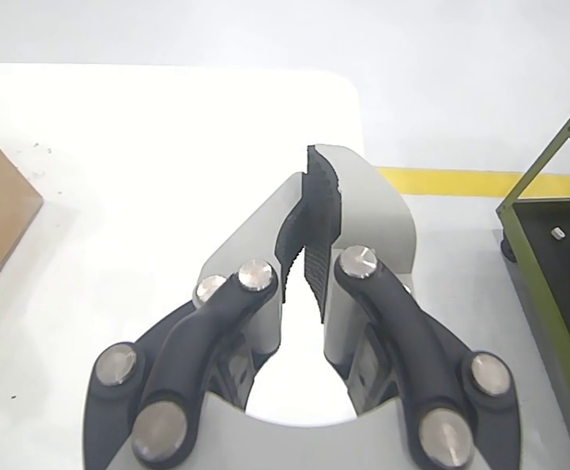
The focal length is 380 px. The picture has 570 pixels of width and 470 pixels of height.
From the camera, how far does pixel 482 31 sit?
1.51 metres

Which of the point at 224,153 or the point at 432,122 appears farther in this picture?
the point at 432,122

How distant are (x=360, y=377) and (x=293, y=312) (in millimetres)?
234

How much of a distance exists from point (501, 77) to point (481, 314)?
1010 millimetres

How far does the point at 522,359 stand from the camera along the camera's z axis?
85.0cm

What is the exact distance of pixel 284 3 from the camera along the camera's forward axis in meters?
1.60

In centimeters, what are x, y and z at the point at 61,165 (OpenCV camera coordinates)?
(-24.9, -7.7, 42.6)

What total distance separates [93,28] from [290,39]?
0.83 metres

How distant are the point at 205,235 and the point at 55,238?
15.0 centimetres

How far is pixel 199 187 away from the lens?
393mm

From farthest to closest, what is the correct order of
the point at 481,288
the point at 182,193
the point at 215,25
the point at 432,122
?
the point at 215,25
the point at 432,122
the point at 481,288
the point at 182,193

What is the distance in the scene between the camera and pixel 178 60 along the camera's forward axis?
55.40 inches

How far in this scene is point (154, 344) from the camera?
0.08 meters

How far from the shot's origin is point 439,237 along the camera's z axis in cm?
101.1

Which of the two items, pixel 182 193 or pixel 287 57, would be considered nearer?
pixel 182 193

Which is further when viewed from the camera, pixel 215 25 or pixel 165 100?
pixel 215 25

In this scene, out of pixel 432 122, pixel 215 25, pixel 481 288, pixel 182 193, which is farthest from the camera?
pixel 215 25

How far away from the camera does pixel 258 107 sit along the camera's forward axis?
44.3 cm

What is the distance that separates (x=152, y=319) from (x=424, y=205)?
0.90 meters

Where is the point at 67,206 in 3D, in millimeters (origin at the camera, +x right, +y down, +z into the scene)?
(-224, -29, 402)

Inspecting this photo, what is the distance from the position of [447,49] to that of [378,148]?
2.252 feet

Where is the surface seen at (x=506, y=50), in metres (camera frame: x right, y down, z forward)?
(0.952, -0.783, 1.440)

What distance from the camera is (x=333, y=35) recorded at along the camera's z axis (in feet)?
4.87
